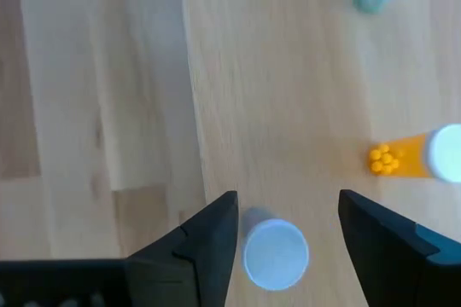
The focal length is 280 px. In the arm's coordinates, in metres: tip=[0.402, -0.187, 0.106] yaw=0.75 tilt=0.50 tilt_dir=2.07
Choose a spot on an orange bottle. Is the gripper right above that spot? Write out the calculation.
Orange bottle: at (432, 157)
Where the gripper would land: (269, 196)
Error right in the picture ~ 0.063 m
Error up in the picture ~ 0.019 m
Picture right, in the arm's axes = (cos(yaw), sin(yaw)) = (cos(0.75), sin(0.75)) = (0.732, 0.682)
Picture up, in the arm's axes = (-sin(yaw), cos(yaw)) = (-0.682, 0.732)
Move = error right * picture right + error up * picture up = 0.063 * (0.732, 0.682) + 0.019 * (-0.682, 0.732) = (0.033, 0.057) m
Target = tip + move = (0.402, -0.187) + (0.033, 0.057) = (0.435, -0.130) m
Length of the move = sqrt(0.033**2 + 0.057**2) = 0.066 m
Lined up (within 0.02 m)? 0.066 >= 0.02, so no
